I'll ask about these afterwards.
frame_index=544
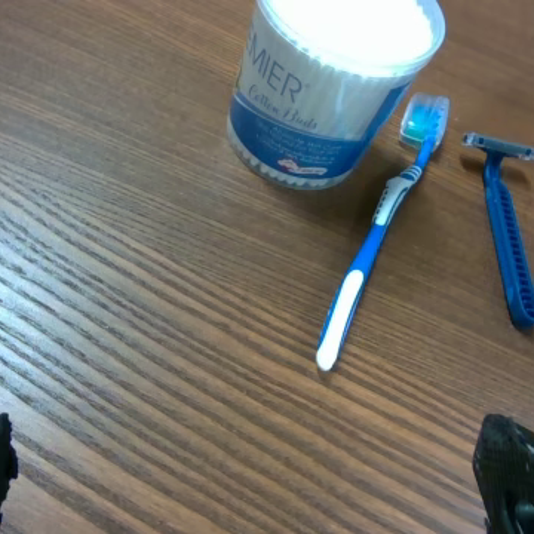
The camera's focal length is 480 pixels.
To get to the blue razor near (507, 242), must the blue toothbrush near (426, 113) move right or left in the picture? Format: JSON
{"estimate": "right"}
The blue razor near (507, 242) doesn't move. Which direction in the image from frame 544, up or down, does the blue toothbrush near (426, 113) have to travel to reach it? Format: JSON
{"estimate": "down"}
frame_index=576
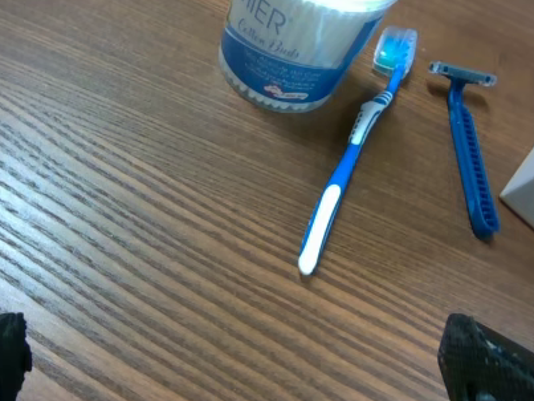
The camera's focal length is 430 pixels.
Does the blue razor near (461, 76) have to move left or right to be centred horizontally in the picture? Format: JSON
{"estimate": "left"}
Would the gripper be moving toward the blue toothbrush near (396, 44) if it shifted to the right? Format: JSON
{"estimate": true}
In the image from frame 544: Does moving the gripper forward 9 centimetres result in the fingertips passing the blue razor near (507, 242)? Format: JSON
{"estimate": false}
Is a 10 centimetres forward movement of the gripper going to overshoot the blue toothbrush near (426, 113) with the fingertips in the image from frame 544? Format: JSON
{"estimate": false}
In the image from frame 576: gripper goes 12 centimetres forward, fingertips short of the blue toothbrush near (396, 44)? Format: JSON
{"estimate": true}
